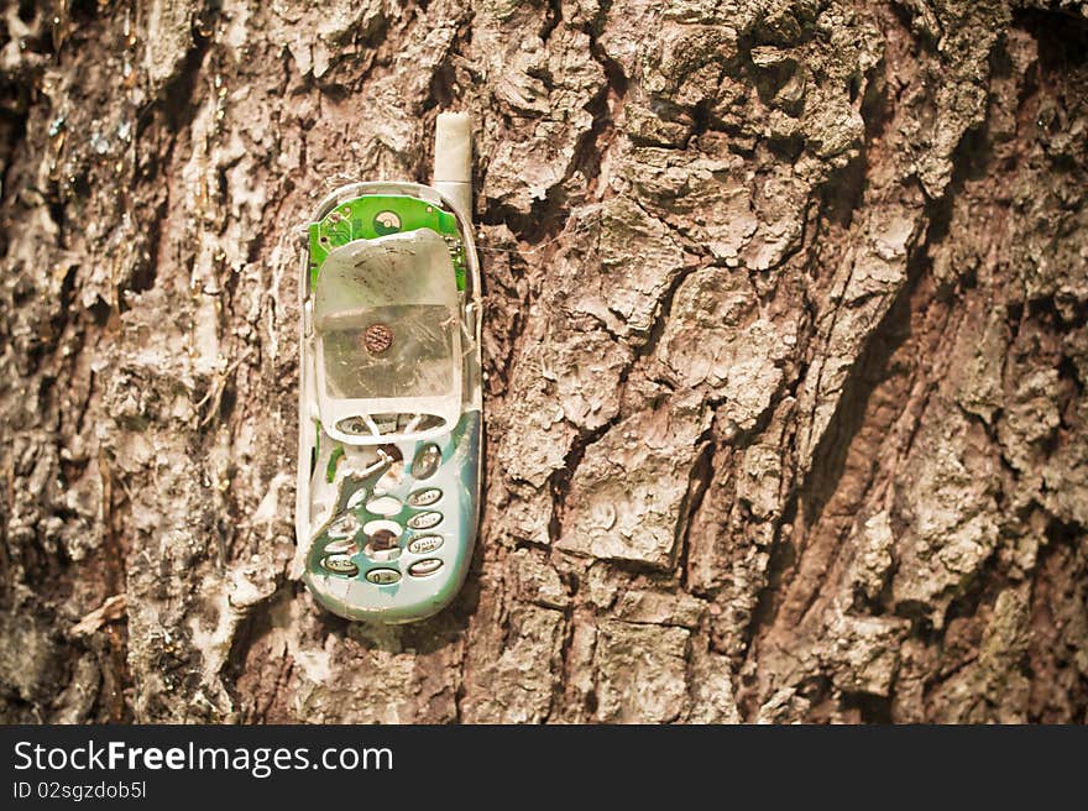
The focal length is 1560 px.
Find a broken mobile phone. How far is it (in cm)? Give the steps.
Pixel: (392, 391)
Edges: (377, 621), (444, 113)
Span in the image = sqrt((444 - 377)^2 + (621 - 113)^2) = 512 px
Real span: about 15.0 cm
Distance from the camera = focal length * real span / span in the image = 1560 * 15.0 / 512 = 45.7 cm
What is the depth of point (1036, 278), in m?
0.471
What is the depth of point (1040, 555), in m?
0.495
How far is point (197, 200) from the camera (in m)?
0.466
